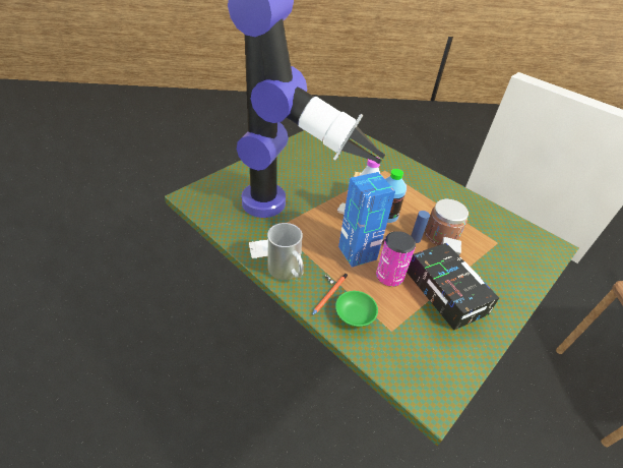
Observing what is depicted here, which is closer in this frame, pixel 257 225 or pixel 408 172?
pixel 257 225

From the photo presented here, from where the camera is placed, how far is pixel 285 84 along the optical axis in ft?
2.822

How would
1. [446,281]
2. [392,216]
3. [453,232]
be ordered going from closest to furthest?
[446,281], [453,232], [392,216]

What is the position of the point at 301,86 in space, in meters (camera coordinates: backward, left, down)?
(-0.904, 0.022, -0.321)

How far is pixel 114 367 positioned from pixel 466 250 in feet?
4.588

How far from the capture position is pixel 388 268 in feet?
3.027

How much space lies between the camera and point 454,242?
102.3cm

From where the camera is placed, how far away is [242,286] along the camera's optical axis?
1968 mm

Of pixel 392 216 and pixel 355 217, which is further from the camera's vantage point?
pixel 392 216

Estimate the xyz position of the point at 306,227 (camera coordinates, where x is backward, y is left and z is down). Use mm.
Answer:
(-1087, 13, -17)

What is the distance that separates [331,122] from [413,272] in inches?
15.38

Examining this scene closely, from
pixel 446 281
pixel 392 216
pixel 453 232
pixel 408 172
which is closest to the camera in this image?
pixel 446 281

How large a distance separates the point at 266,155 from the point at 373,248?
1.091 feet

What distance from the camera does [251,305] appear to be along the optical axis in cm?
189.3

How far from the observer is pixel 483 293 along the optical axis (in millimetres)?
886

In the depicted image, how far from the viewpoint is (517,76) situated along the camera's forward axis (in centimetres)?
200.9

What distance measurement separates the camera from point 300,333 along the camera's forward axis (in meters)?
1.809

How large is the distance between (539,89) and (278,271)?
5.620ft

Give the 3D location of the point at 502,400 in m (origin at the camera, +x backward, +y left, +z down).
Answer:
(-1.656, -0.759, 0.660)

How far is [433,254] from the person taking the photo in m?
0.957

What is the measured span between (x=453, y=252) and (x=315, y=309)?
13.82 inches

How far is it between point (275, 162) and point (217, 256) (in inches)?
45.81
